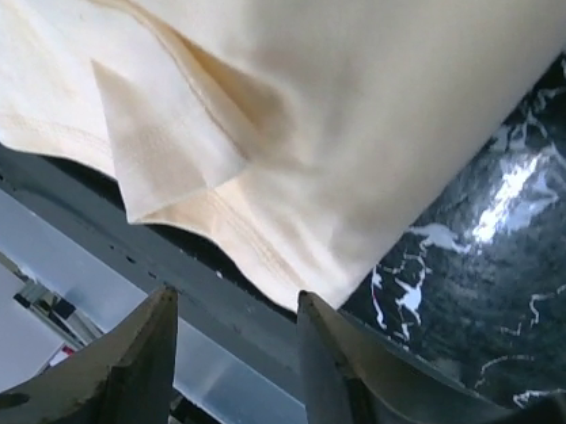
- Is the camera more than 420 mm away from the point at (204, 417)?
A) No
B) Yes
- B)
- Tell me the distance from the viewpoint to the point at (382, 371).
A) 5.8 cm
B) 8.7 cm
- B)
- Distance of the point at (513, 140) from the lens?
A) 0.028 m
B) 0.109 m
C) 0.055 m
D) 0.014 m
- B)
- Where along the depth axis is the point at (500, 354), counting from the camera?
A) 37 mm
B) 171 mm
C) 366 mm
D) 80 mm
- B)
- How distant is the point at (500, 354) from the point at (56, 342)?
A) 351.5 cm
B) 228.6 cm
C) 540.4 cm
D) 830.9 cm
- B)
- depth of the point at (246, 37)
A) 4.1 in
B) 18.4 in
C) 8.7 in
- A)
